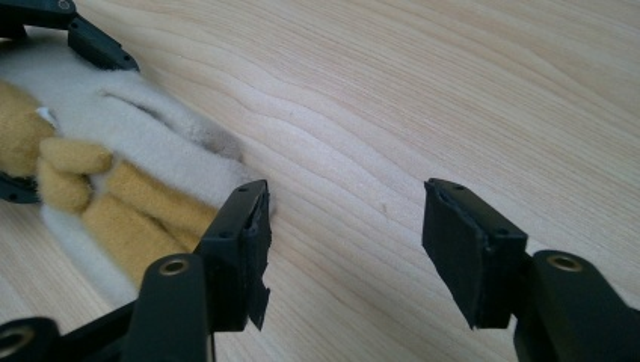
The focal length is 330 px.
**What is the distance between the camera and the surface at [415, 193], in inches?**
6.6 in

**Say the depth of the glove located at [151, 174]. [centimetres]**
14.9 cm

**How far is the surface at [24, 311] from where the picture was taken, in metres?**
0.155 m

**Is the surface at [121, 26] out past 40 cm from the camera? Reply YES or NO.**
NO

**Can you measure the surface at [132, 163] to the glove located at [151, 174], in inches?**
0.4 in

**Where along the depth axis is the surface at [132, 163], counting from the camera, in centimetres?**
14.9 cm

